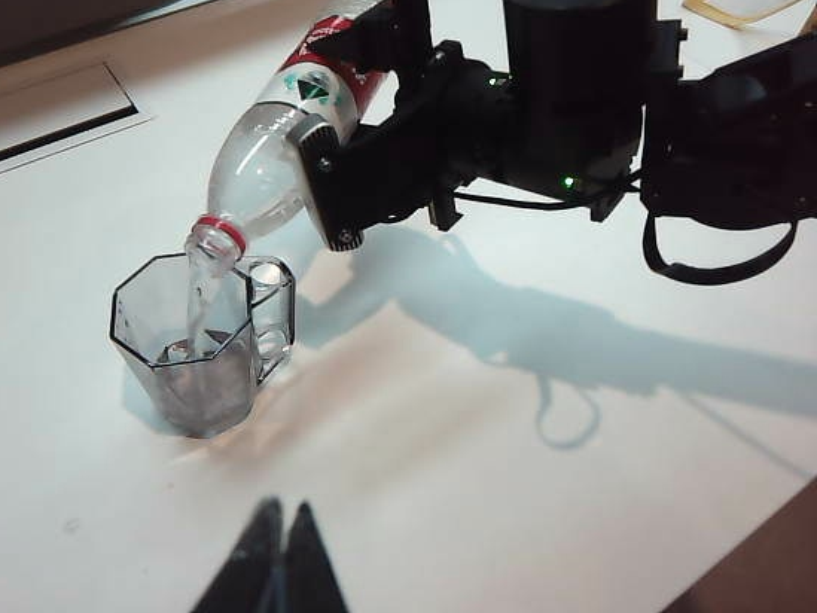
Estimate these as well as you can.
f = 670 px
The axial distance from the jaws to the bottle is 28 cm.
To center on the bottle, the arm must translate left.
